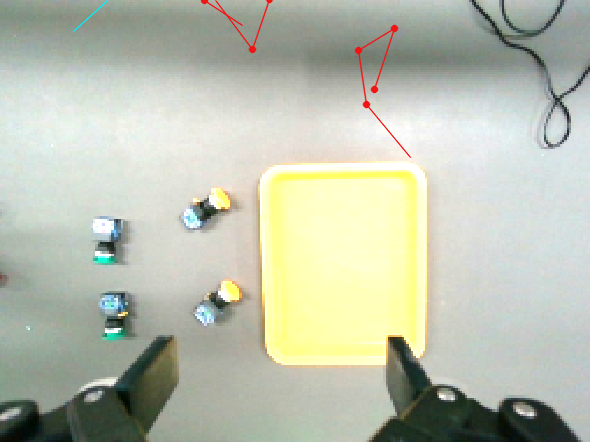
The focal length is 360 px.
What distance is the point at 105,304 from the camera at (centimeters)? About 61.8 centimetres.
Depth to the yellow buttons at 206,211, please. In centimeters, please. About 59.4 centimetres.
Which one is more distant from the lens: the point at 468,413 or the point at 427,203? The point at 427,203.
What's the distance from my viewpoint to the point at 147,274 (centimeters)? About 63.8 centimetres.
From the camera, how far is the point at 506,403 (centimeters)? About 9.8 centimetres.
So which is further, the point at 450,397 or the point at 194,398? The point at 194,398.
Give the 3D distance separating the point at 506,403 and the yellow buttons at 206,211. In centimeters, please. About 54.2 centimetres.
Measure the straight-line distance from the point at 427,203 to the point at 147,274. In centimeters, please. About 50.4 centimetres.
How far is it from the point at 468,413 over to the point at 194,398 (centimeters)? About 66.4 centimetres.
